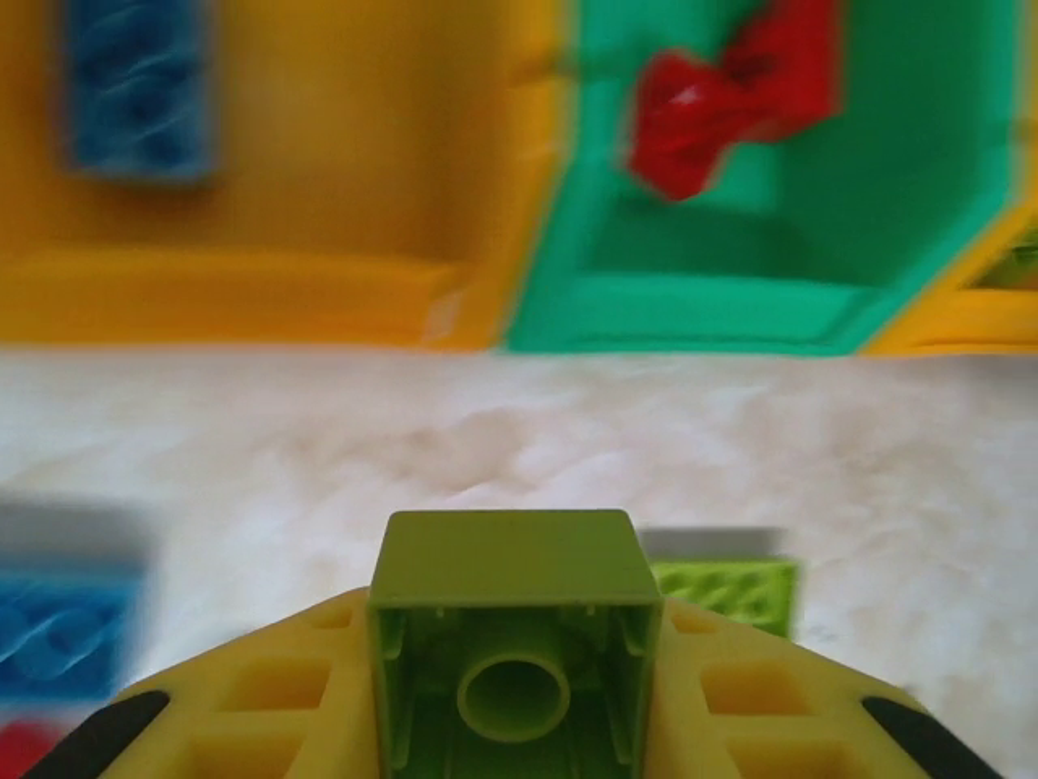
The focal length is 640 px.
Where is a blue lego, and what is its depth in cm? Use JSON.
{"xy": [138, 90], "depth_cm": 15.2}
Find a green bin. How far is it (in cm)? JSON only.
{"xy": [779, 260], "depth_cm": 22.0}
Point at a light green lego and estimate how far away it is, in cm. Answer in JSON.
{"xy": [511, 568], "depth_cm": 7.3}
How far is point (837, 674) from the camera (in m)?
0.068
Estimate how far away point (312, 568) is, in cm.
19.3
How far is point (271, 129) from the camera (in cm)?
17.8
